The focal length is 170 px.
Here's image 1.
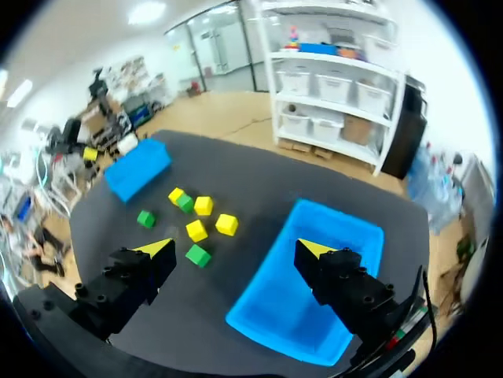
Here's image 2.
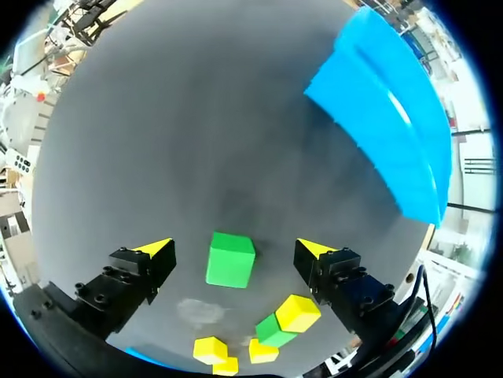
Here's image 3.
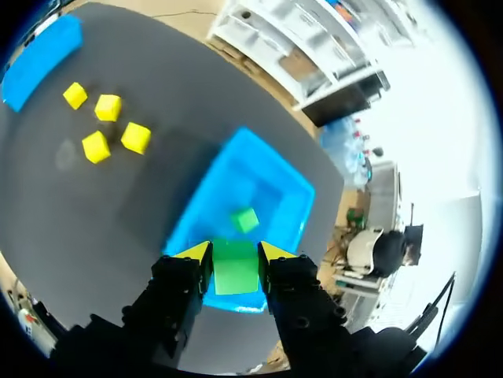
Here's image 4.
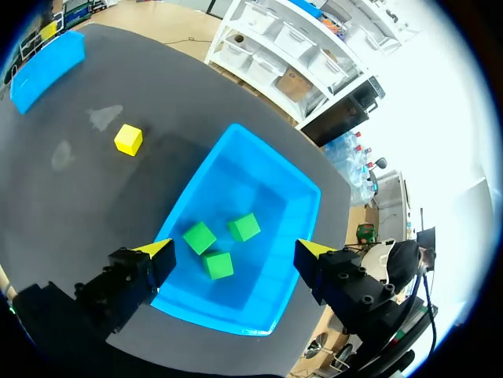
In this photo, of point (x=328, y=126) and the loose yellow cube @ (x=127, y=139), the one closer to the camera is the loose yellow cube @ (x=127, y=139).
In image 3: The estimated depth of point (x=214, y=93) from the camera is 1 ft.
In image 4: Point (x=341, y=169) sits 4 ft from the camera.
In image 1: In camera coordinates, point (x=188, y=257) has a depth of 1 ft.
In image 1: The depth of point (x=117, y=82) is 8 ft.
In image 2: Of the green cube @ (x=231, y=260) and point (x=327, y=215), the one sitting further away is point (x=327, y=215).
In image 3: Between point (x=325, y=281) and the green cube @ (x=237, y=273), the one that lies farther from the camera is point (x=325, y=281).
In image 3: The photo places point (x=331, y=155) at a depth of 4 ft.
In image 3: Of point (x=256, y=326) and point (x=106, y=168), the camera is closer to point (x=106, y=168).
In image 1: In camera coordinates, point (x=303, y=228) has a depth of 1 ft.
